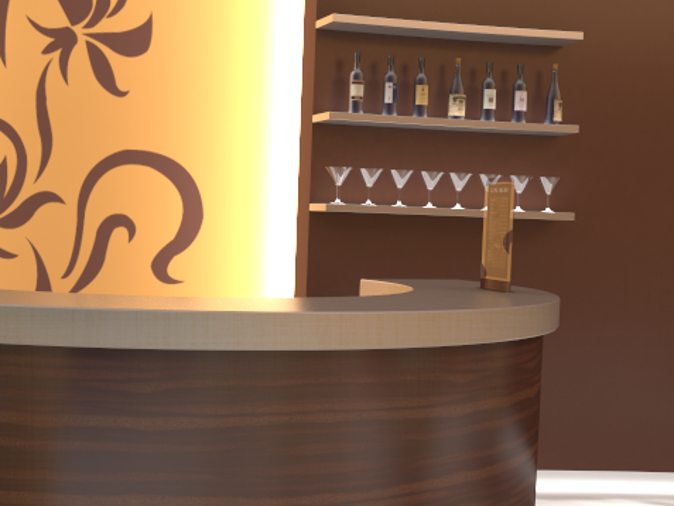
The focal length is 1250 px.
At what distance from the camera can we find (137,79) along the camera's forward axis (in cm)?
640

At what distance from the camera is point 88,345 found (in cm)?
310

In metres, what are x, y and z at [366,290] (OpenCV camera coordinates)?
(0.12, 0.15, 5.07)

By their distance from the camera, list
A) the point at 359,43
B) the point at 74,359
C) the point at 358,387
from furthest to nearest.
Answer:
the point at 359,43 → the point at 358,387 → the point at 74,359

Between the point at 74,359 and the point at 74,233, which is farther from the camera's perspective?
the point at 74,233

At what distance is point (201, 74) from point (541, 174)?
6.01 ft

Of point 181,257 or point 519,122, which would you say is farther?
point 181,257

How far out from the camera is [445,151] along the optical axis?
622cm

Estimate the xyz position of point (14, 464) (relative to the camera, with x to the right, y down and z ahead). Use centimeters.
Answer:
(-82, 54, 317)

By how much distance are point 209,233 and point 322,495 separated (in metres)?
3.43

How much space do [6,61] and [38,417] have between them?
3.34 meters

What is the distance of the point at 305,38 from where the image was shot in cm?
615

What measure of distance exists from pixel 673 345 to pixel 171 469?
3896 millimetres

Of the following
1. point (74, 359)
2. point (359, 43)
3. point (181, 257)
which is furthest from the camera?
point (181, 257)

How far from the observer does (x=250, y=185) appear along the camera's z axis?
22.0 ft

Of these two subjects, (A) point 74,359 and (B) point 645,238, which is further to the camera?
(B) point 645,238

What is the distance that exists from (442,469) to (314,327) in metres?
0.65

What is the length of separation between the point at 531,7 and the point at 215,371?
3671mm

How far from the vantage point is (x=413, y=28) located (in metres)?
5.92

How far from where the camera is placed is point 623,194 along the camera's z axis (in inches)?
252

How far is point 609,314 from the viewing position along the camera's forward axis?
6.40 m

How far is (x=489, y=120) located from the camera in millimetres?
6099

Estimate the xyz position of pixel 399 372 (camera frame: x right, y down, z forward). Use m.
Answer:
(0.17, 0.33, 3.44)
